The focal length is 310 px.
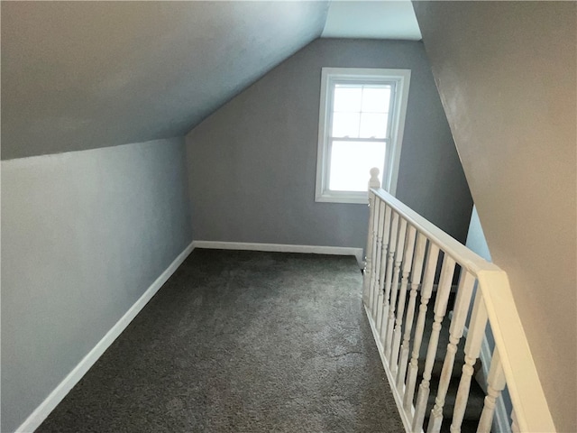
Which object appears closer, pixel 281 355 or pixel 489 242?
pixel 489 242

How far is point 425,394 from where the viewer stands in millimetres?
1254

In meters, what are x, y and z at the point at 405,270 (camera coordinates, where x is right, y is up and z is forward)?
(0.54, -0.25, 1.44)

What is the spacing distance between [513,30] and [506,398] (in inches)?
112

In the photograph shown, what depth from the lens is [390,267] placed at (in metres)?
1.72

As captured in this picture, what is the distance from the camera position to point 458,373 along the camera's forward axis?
2.86 meters

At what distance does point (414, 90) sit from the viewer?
305cm

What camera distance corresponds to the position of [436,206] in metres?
3.35

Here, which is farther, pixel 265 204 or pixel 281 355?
pixel 265 204

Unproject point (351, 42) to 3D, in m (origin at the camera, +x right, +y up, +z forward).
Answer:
(0.60, 1.65, 2.98)

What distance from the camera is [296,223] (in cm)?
347

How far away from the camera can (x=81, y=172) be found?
1700mm

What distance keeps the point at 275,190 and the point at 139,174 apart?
143 centimetres

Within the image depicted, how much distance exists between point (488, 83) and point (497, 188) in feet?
0.99

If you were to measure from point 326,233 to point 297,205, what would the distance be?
1.48ft

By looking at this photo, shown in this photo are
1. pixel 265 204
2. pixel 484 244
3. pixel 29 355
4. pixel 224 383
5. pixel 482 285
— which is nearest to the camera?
pixel 482 285

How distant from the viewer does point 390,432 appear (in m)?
1.40

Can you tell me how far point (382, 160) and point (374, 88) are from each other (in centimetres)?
73

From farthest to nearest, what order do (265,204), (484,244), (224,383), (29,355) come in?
1. (265,204)
2. (484,244)
3. (224,383)
4. (29,355)

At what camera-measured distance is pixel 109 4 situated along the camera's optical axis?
85 cm

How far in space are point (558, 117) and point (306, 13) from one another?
1.88 m

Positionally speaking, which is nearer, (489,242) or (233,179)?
(489,242)

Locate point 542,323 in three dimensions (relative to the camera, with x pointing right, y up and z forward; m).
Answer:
(0.57, -0.24, 0.71)
